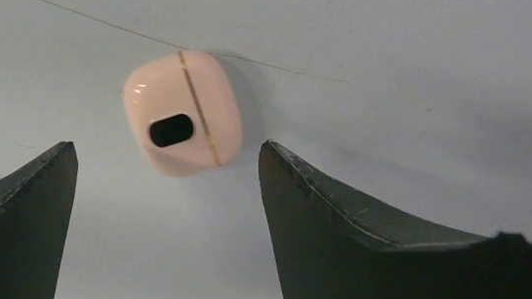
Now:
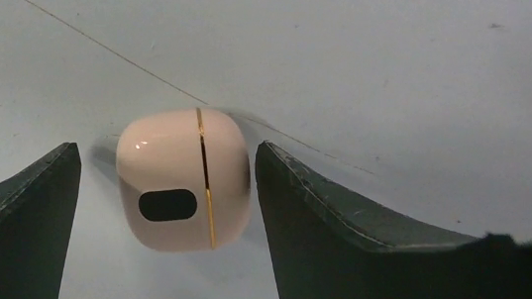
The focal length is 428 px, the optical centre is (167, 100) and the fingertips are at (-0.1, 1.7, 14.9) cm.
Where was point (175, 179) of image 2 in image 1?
[172, 107]
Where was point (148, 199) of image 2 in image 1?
[154, 128]
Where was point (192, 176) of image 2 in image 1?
[185, 102]
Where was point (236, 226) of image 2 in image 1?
[230, 139]
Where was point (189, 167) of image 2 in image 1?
[181, 96]
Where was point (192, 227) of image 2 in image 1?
[196, 147]
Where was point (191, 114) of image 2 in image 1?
[174, 55]
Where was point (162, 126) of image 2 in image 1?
[153, 69]
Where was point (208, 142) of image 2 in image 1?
[191, 72]
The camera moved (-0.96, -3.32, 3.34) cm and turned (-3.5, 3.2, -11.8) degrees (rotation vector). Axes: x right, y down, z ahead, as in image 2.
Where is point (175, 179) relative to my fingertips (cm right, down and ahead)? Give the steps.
In image 1: (172, 107)
Lens distortion: small
With the camera's turn undone = (172, 107) rotated by (3.5, -3.2, 11.8) degrees = (149, 79)
Parallax in y = 79 - 179 = -100 px
Pixels from centre = 79 - 100 = -21 px
Depth = (focal length · move down - pixels from centre · move ahead) / parallax = (428 · (-3.32) - (-21) · 3.34) / (-100) = (-1420.96 - (-70.14)) / (-100) = -1350.82 / (-100) = 13.5 cm
Right of the camera = (x - centre x) · depth / focal length = (175 - 167) · 13.5 / 428 = 0.3 cm
Down from the camera = (y - centre y) · depth / focal length = (179 - 100) · 13.5 / 428 = 2.5 cm
Offset = (right, down, depth) - fingertips = (0.3, 2.5, 13.5) - (-0.1, 1.7, 14.9) = (0.4, 0.8, -1.4) cm
Between the fingers? yes
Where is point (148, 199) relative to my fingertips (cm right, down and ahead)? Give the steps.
In image 1: (154, 128)
Lens distortion: small
With the camera's turn undone = (154, 128) rotated by (3.5, -3.2, 11.8) degrees = (127, 96)
Parallax in y = 96 - 199 = -103 px
Pixels from centre = 96 - 100 = -4 px
Depth = (focal length · move down - pixels from centre · move ahead) / parallax = (428 · (-3.32) - (-4) · 3.34) / (-103) = (-1420.96 - (-13.36)) / (-103) = -1407.6 / (-103) = 13.7 cm
Right of the camera = (x - centre x) · depth / focal length = (148 - 167) · 13.7 / 428 = -0.6 cm
Down from the camera = (y - centre y) · depth / focal length = (199 - 100) · 13.7 / 428 = 3.2 cm
Offset = (right, down, depth) - fingertips = (-0.6, 3.2, 13.7) - (-0.1, 1.7, 14.9) = (-0.5, 1.5, -1.2) cm
Between the fingers? yes
